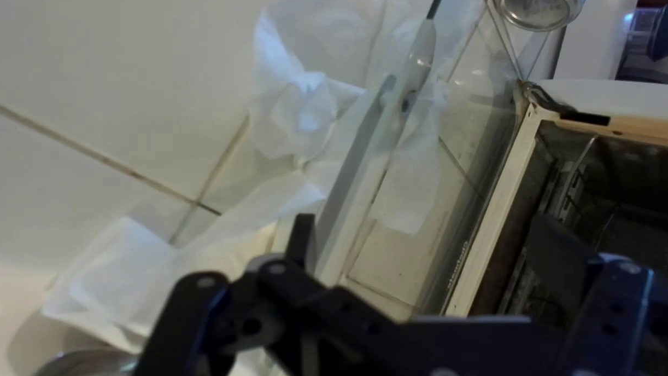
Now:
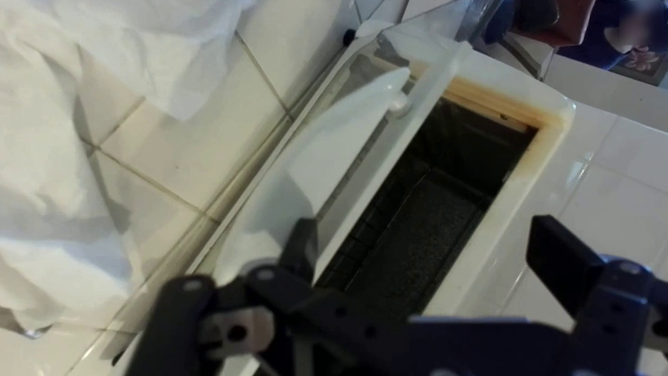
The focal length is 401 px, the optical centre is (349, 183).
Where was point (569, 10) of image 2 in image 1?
out of view
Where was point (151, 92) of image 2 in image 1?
[386, 215]
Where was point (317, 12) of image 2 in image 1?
[491, 88]
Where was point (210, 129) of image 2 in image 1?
[420, 228]
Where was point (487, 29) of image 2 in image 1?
[655, 45]
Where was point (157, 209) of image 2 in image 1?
hidden
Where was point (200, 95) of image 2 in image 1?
[426, 206]
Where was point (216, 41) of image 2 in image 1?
[434, 152]
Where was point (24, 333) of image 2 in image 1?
out of view
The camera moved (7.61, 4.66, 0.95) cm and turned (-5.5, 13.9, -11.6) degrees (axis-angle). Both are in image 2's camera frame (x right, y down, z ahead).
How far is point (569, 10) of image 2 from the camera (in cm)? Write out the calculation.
In image 1: out of view, so can't triangulate
Depth by eye ≈ 120.1 cm
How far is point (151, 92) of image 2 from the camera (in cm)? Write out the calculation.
In image 1: (386, 215)
Lens distortion: small
With the camera's turn undone = (386, 215) rotated by (5.5, -13.9, 11.6) degrees = (285, 174)
Disparity in x = 285 - 151 = 134 px
Pixels from centre = 285 - 349 = -64 px
Depth = (focal length · move right - pixels from centre · move ahead) / disparity = (401 · 7.61 - (-64) · 0.95) / 134 = (3051.61 - (-60.8)) / 134 = 3112.41 / 134 = 23.2 cm
